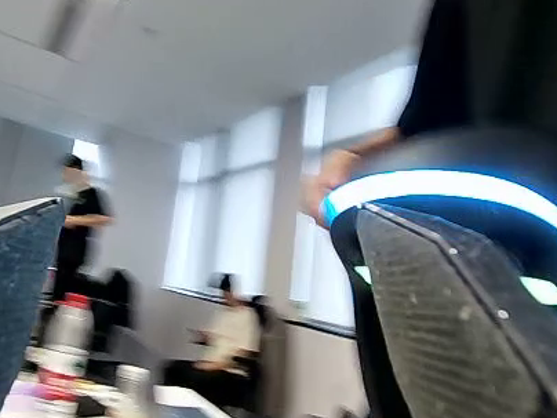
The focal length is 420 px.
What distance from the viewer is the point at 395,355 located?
8.9cm

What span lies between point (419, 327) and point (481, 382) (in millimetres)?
15

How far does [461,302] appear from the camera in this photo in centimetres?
6.6

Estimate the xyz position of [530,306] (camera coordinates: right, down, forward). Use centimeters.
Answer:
(3.3, 1.3, 6.2)

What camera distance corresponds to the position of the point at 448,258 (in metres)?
0.07

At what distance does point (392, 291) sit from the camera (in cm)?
8.8

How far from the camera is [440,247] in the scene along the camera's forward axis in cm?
7.2

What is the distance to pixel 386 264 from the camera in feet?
0.30

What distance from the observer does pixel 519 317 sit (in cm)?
6.0

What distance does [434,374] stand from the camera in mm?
72

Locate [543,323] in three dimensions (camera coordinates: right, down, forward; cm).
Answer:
(3.3, 1.4, 5.9)

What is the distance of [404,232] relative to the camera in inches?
3.23

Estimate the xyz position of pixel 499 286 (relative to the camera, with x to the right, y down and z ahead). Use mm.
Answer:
(31, 11, 64)
